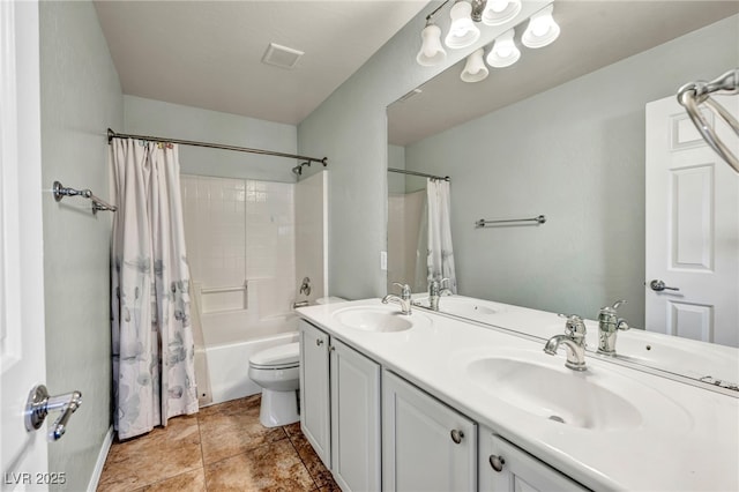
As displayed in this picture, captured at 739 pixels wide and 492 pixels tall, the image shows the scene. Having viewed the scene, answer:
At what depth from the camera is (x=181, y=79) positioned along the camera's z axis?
229cm

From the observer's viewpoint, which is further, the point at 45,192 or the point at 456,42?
the point at 456,42

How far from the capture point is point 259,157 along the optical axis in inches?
121

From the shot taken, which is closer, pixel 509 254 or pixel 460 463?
pixel 460 463

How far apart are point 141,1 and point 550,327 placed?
234 cm

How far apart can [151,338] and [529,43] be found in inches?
101

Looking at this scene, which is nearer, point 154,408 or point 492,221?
point 492,221

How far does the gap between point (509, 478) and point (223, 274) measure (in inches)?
112

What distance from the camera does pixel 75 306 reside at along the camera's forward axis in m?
1.28

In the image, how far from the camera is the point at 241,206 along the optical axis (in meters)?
3.04

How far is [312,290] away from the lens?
290 cm

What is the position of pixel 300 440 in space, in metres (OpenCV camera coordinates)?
(-0.41, 1.15, 1.89)

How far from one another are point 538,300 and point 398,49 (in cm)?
159

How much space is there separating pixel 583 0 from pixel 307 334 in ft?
5.77

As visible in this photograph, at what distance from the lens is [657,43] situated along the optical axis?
887 mm

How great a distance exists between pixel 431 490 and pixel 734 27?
4.63 feet

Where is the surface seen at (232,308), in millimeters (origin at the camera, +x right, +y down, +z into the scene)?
(-1295, 596, 3025)

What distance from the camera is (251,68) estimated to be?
2.17 metres

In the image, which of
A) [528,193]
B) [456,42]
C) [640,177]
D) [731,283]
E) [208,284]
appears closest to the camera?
[731,283]

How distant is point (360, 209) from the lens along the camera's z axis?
224 cm

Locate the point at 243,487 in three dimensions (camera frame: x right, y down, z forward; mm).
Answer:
(-603, 1154, 1525)

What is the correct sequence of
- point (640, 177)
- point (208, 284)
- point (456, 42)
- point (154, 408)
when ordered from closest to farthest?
point (640, 177), point (456, 42), point (154, 408), point (208, 284)

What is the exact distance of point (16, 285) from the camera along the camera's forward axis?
50cm
